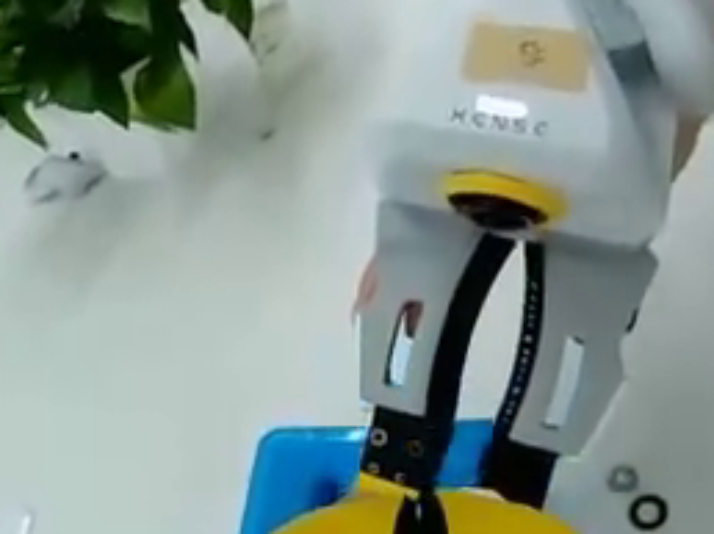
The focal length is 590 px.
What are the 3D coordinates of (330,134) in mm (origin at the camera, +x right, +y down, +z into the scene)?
(-27, -131, 567)

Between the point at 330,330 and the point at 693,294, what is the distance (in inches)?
9.15

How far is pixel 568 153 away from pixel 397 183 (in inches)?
1.62

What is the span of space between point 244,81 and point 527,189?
2.259 ft

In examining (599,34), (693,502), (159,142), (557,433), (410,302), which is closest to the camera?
(599,34)

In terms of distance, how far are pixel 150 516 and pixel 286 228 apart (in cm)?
25.2

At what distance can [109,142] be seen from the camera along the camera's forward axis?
613 mm

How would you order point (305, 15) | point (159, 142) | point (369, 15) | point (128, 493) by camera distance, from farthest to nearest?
1. point (305, 15)
2. point (369, 15)
3. point (159, 142)
4. point (128, 493)

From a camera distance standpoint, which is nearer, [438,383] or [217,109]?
[438,383]

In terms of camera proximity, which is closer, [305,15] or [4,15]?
[4,15]

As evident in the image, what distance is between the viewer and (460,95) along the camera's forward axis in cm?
10.9

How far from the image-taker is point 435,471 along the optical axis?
0.17m

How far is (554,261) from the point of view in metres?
0.16

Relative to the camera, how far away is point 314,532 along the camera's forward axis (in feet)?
0.30

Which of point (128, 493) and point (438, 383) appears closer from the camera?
point (438, 383)

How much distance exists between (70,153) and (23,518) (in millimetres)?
435

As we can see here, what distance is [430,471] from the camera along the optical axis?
0.17m

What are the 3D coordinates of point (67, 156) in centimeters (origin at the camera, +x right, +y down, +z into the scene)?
(-34.6, -12.5, 62.2)

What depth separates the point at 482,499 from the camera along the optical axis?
11.1 centimetres

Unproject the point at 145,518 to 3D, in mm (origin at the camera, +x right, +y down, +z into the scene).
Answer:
(-130, 152, 312)

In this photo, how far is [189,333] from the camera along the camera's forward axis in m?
0.42

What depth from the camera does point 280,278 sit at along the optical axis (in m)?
0.43

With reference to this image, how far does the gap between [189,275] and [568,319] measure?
368mm
